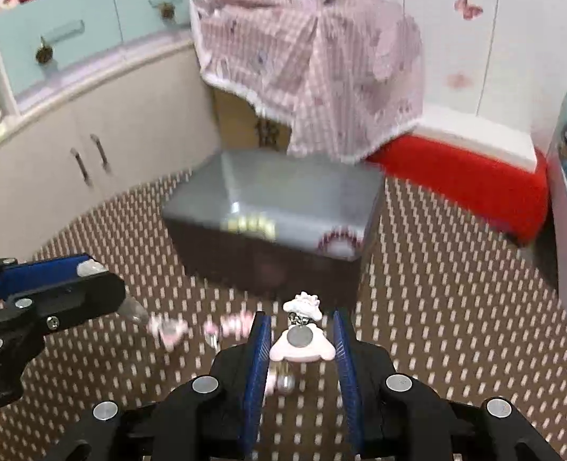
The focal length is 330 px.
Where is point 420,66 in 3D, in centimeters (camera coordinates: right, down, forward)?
(55.3, -67.9, 114.6)

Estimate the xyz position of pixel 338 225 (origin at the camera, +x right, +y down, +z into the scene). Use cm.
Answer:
(4.8, -0.4, 28.8)

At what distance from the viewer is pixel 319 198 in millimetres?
277

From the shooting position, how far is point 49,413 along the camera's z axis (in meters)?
0.172

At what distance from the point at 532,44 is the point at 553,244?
88.8 centimetres

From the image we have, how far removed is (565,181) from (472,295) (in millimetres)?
1079

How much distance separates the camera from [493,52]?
1.031m

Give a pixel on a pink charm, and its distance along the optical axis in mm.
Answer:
[302,343], 118 mm

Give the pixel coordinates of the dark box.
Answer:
(273, 231)

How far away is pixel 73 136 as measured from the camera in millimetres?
707

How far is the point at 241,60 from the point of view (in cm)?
89.0

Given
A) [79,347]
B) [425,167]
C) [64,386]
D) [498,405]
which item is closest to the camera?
[498,405]

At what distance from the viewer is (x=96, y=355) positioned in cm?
21.2

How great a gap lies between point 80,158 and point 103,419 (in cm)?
87.4

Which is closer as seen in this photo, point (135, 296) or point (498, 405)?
point (498, 405)

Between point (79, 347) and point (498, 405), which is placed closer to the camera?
point (498, 405)

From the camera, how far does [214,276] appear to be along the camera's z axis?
249mm

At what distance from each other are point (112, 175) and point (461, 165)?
119.8cm

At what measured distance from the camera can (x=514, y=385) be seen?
0.164 metres
